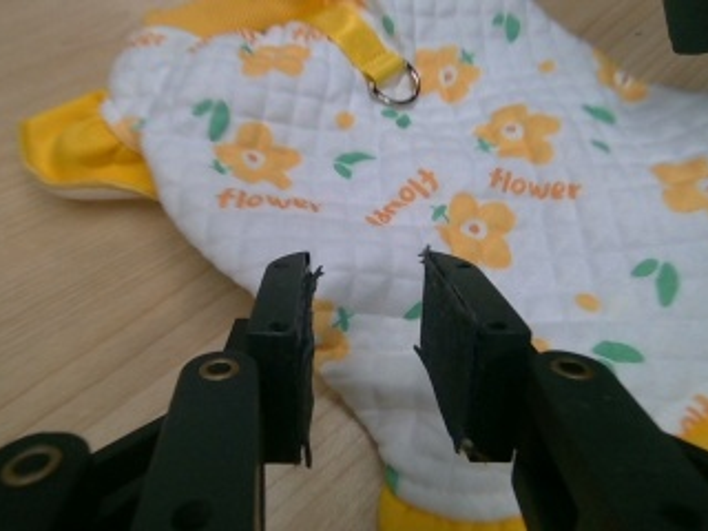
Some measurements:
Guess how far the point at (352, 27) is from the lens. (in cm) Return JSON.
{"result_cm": 19.7}

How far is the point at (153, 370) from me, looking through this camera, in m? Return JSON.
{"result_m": 0.137}

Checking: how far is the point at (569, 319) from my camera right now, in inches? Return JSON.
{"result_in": 5.7}

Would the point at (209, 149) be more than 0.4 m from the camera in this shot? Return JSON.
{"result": false}

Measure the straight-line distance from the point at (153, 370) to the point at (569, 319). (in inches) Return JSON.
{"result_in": 4.8}

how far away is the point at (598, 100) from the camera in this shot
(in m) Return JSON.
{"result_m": 0.197}

